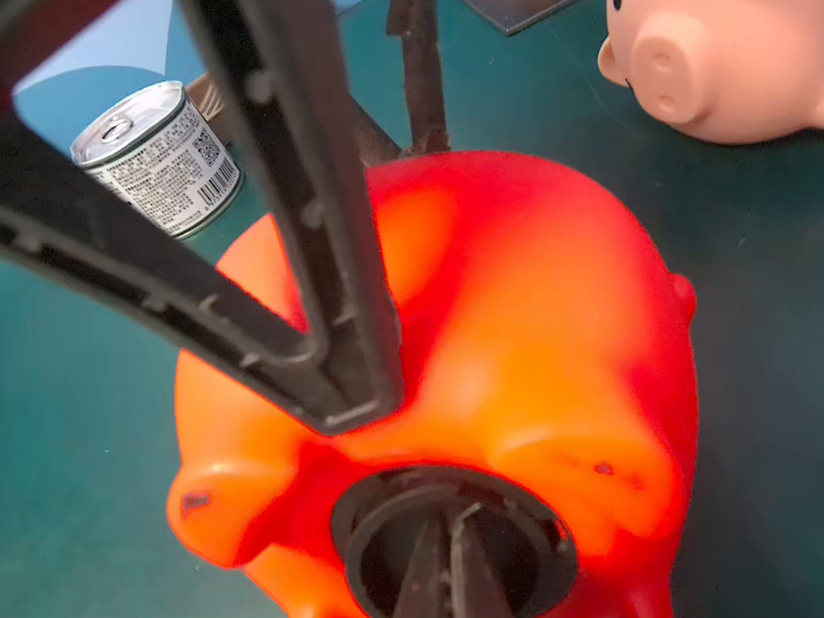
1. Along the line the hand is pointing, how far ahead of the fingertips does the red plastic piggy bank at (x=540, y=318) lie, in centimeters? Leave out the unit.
0.6
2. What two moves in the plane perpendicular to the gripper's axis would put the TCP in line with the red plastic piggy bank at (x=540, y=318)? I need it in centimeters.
1.5 right, 4.3 up
